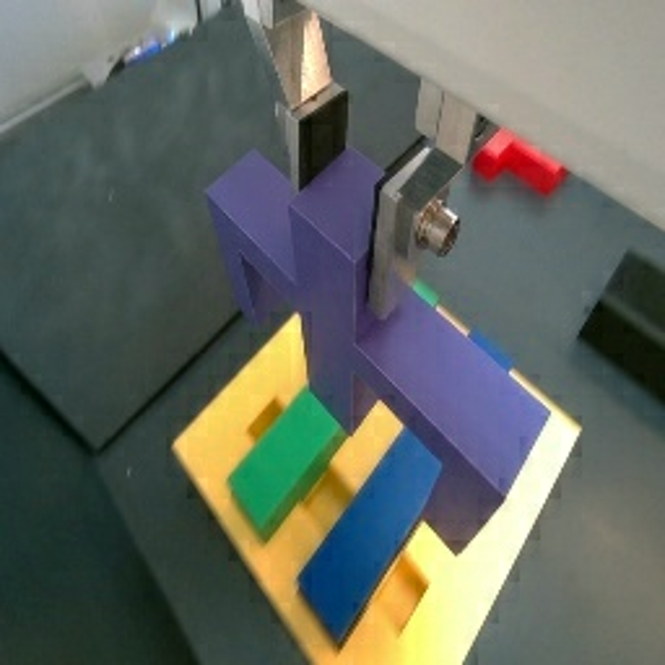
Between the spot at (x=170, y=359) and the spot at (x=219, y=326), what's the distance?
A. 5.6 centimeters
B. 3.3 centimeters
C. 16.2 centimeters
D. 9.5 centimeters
A. 5.6 centimeters
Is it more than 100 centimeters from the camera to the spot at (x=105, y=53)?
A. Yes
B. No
B. No
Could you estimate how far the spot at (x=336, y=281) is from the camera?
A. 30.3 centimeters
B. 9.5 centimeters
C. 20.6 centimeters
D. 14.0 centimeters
D. 14.0 centimeters
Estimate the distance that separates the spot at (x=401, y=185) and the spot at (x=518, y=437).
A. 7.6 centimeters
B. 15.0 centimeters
A. 7.6 centimeters
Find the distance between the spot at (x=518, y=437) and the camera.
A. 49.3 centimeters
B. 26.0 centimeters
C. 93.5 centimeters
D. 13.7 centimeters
D. 13.7 centimeters
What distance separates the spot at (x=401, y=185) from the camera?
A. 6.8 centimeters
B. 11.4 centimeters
B. 11.4 centimeters
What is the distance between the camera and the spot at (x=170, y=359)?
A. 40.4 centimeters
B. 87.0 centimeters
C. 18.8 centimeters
A. 40.4 centimeters
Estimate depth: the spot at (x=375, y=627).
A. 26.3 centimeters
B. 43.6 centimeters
A. 26.3 centimeters
